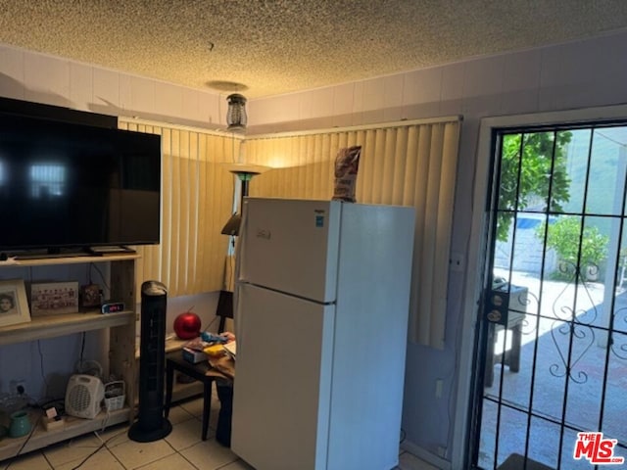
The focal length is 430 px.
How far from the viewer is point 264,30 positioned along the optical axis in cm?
216

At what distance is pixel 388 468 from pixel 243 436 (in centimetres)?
86

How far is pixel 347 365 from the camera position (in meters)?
2.18

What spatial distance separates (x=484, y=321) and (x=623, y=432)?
80 cm

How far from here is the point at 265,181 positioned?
11.8ft

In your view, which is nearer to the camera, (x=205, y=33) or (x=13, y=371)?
(x=205, y=33)

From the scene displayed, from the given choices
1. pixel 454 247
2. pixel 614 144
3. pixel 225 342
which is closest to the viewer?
pixel 614 144

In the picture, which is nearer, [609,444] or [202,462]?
[609,444]

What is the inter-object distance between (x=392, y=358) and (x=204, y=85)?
2.45m

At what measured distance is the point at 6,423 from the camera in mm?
2523

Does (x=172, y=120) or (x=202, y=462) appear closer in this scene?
(x=202, y=462)

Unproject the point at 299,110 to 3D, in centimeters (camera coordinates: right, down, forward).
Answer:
(-11, -99, 341)

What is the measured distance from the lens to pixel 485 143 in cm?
237

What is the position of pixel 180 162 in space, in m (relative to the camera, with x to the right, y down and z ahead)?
(-1.03, -0.57, 3.33)

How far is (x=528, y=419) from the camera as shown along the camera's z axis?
2402mm

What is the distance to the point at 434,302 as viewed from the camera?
2.56 m

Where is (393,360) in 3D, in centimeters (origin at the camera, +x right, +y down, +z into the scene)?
(46, 73, 247)

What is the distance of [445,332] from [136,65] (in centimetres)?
264

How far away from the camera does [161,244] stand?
3297 millimetres

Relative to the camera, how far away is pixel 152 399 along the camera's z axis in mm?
2727

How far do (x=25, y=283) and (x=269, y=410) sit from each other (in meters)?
1.74

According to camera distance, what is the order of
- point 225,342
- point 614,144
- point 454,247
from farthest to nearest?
point 225,342 > point 454,247 > point 614,144

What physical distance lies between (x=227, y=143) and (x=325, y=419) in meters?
2.41
